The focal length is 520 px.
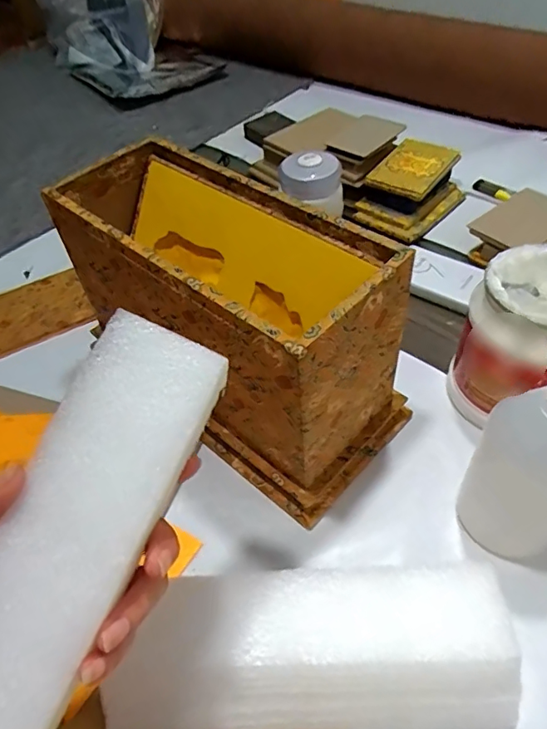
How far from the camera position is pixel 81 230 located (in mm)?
430

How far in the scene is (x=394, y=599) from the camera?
0.35m

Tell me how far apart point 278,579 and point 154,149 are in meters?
0.39

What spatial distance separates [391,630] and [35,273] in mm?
609

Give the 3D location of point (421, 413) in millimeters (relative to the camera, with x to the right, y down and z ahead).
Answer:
(144, 48, 505)

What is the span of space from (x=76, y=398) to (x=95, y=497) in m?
0.05

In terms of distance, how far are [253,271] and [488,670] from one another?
0.33 metres

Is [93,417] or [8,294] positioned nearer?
[93,417]

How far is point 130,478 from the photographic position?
23.7cm

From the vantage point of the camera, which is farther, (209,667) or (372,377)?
(372,377)

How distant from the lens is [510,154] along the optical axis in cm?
80.7

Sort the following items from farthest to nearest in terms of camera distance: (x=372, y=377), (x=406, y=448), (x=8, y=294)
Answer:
(x=8, y=294) > (x=406, y=448) > (x=372, y=377)

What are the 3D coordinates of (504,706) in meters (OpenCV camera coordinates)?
(0.149, 0.222, 0.337)

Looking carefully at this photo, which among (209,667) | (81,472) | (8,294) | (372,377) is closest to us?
(81,472)

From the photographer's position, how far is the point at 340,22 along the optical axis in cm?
91.2

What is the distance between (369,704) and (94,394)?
0.27 metres

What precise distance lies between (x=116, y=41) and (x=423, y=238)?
2.753 ft

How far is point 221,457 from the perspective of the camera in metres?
0.48

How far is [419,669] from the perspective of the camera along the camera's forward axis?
33.2cm

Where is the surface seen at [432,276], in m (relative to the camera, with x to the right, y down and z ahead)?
(0.187, -0.104, 0.611)

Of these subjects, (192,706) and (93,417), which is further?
(192,706)

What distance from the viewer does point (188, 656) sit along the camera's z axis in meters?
0.34

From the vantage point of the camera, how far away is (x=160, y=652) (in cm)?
34.5
